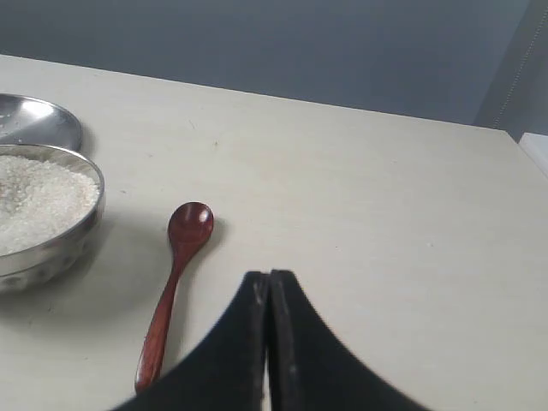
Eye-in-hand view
Give me the depth of the spot at (514,191). No need to be exact. Reply in plain English.
Looking through the camera, the spot at (514,191) is about 0.53 m away.
Can you tell how far the spot at (418,214) is from the camera? No need to be exact. Reply in plain English.
In this image, the depth of the spot at (418,214) is roughly 0.46 m.
Is the spot at (538,117) nearer to the camera than the spot at (151,88), or the other way round? Reply in plain English.
Of the spot at (151,88) and the spot at (538,117), the camera is closer to the spot at (151,88).
Let me know the depth of the spot at (144,378). No need to be exact. Reply in plain English.
From the lens, the spot at (144,378) is about 0.26 m away.
